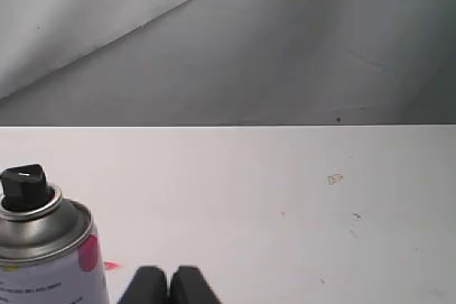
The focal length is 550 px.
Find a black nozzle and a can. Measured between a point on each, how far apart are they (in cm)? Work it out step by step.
Black nozzle: pixel (28, 192), depth ≈ 26.1 cm
Can: pixel (38, 247), depth ≈ 25.9 cm
Gap in the image plane ≈ 2.6 cm
Depth gap = 26.1 - 25.9 = 0.2 cm
Straight-line distance = √(gap in the image plane² + depth gap²) = √(2.6² + 0.2²) = 2.6 cm
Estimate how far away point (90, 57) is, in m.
0.975
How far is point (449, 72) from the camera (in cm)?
90.1
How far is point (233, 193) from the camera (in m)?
0.544
